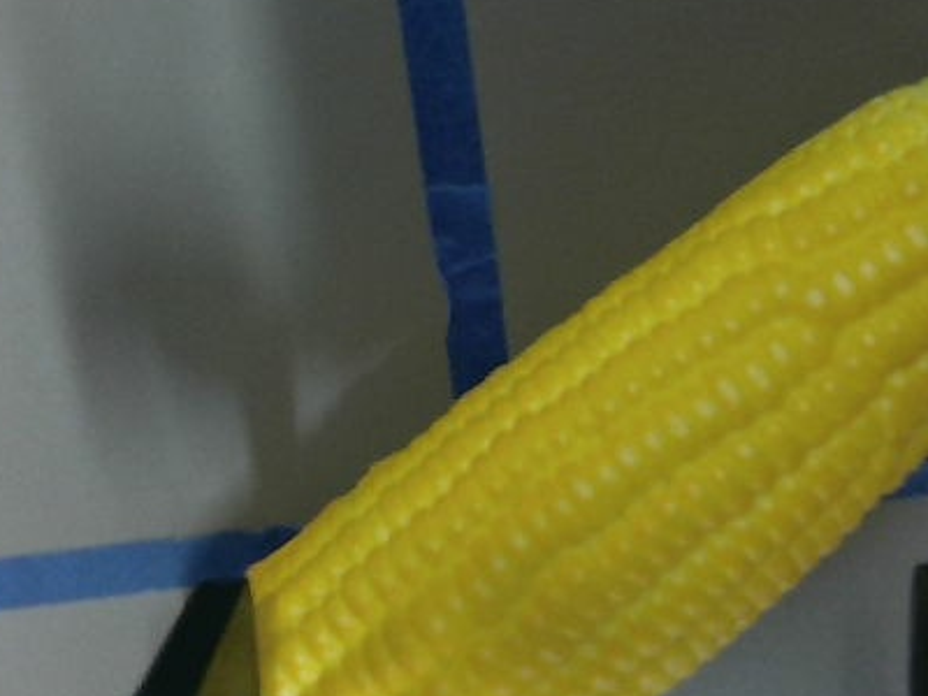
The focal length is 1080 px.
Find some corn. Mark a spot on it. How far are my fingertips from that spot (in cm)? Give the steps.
Where the fingertips would meet: pixel (574, 596), depth ~ 16.0 cm
Corn: pixel (636, 486), depth ~ 13.9 cm
Forward = object depth - fingertip depth = 13.9 - 16.0 = -2.1 cm
Right of the fingertips ~ 0.6 cm
Down from the fingertips ~ -2.2 cm
Total distance = sqrt(forward**2 + right**2 + down**2) = sqrt((-2.1)**2 + 0.6**2 + (-2.2)**2) = 3.1 cm
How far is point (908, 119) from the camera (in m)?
0.147
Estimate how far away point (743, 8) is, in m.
0.170
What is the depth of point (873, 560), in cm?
19.3
